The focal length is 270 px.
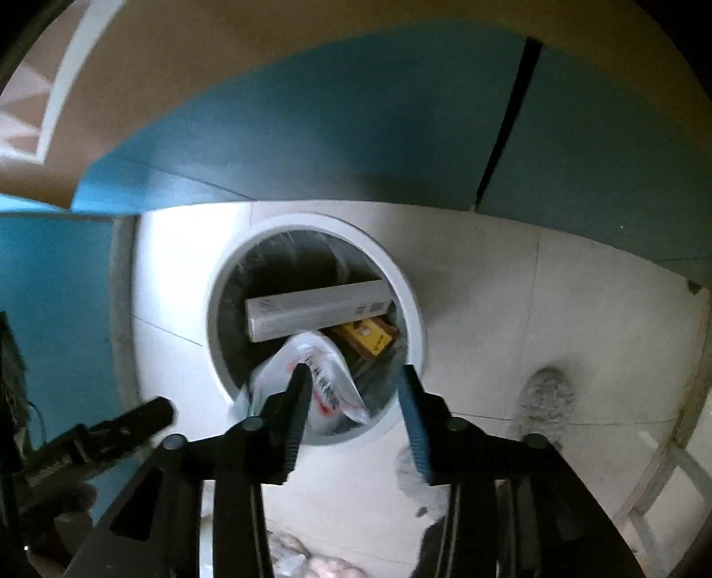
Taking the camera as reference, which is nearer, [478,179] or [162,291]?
[478,179]

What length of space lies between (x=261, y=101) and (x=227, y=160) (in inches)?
5.42

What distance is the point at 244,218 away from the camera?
52.7cm

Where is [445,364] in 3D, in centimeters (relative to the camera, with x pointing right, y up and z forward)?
(14.7, -10.3, 42.0)

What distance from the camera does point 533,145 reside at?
0.425ft

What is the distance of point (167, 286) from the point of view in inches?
25.31

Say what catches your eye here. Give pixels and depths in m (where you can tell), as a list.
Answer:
- white plastic bag (318,356)
- bin (411,311): 0.184 m

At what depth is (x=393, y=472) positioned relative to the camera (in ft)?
1.528

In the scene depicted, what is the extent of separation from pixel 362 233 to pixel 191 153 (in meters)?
0.195

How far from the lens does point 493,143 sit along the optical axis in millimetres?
148

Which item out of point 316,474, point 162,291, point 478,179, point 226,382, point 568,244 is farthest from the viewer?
point 162,291

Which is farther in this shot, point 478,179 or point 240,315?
point 240,315

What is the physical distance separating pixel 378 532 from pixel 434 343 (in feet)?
1.680

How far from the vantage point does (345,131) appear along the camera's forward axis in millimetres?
171

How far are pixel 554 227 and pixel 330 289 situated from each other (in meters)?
0.344

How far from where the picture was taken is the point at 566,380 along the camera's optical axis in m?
0.348

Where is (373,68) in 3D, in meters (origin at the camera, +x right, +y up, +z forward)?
(0.008, 0.109, 0.093)

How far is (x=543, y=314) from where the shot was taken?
14.18 inches
